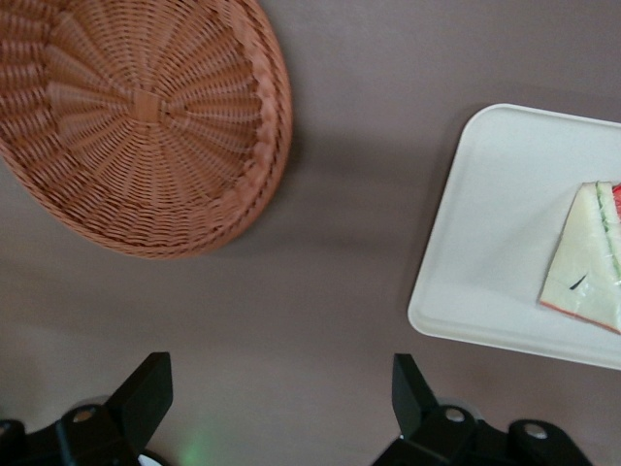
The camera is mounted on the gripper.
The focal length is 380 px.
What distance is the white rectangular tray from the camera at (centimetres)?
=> 37.2
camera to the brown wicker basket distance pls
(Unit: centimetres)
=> 37.7
